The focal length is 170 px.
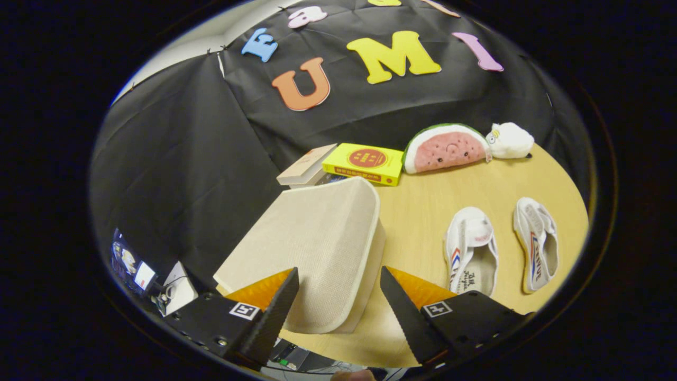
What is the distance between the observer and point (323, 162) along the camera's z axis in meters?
0.580

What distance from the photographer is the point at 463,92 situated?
0.473 metres

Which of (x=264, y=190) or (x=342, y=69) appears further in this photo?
(x=264, y=190)

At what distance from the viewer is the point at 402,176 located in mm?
546

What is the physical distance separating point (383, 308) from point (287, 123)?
3.279 feet

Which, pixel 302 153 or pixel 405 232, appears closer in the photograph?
pixel 405 232

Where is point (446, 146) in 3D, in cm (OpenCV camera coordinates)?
(31.1, -16.1, 42.7)

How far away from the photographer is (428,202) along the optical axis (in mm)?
404

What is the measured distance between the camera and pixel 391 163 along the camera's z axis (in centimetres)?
53.4

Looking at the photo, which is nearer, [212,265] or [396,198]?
[396,198]

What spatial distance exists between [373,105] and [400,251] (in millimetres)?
691

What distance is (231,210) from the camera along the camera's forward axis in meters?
0.822

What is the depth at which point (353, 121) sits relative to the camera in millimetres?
751

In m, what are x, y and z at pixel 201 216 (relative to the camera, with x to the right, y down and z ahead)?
(-0.780, 0.147, 0.681)

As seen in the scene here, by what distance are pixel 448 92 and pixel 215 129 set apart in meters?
1.230

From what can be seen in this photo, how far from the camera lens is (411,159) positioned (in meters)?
0.497

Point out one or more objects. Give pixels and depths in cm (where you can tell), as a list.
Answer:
- yellow book [365,162]: 55.0 cm
- table [423,207]: 39.9 cm
- watermelon plush [444,149]: 43.3 cm
- storage box [312,249]

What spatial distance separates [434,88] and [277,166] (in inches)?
40.50
